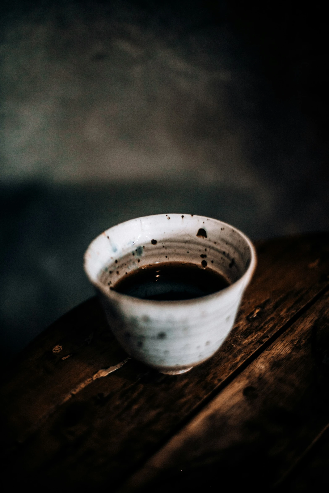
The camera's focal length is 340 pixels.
Operator: What's the end-to-end length of the cup rim (inches)? Digits only.
Robot: 3.1
Operator: Give me a length estimate for the dark liquid in cup. Answer in inches. Digits only.
Robot: 2.8
